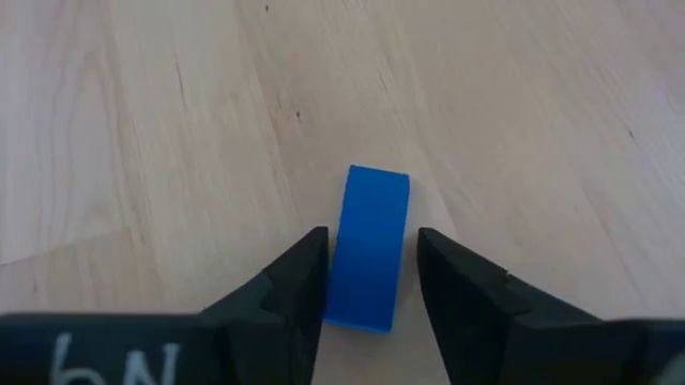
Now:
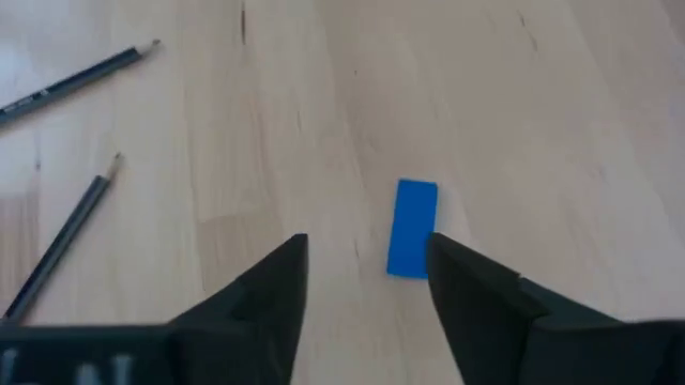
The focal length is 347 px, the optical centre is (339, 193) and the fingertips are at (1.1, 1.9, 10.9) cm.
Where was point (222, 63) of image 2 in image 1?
out of view
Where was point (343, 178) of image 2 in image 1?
[254, 168]
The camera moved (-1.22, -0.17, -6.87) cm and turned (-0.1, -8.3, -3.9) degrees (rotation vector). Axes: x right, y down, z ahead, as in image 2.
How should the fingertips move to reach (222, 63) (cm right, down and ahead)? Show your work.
Match in image 1: out of view, so can't triangulate
Depth by eye: about 21.4 cm
Right of the camera = (x - centre x) * depth / focal length = (222 - 339) * 21.4 / 347 = -7.2 cm
Down from the camera = (y - centre y) * depth / focal length = (63 - 193) * 21.4 / 347 = -8.0 cm
Offset = (right, down, depth) - fingertips = (-7.2, -8.0, 21.4) - (1.1, 1.9, 10.9) = (-8.3, -9.9, 10.5) cm
If I closed now, would that point be between the fingertips? no
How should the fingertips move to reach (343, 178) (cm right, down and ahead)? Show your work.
Match in image 1: (254, 168)
Lens distortion: small
Without the rotation = (254, 168) rotated by (0.1, 8.3, 3.9) degrees = (308, 164)
Disparity in x = 308 - 343 = -35 px
Pixels from centre = 308 - 339 = -31 px
Depth = (focal length * move right - pixels from centre * move ahead) / disparity = (347 * (-1.22) - (-31) * (-6.87)) / (-35) = (-423.34 - 212.97) / (-35) = -636.31 / (-35) = 18.2 cm
Right of the camera = (x - centre x) * depth / focal length = (343 - 339) * 18.2 / 347 = 0.2 cm
Down from the camera = (y - centre y) * depth / focal length = (178 - 193) * 18.2 / 347 = -0.8 cm
Offset = (right, down, depth) - fingertips = (0.2, -0.8, 18.2) - (1.1, 1.9, 10.9) = (-0.9, -2.7, 7.3) cm
If I closed now, would that point be between the fingertips? no
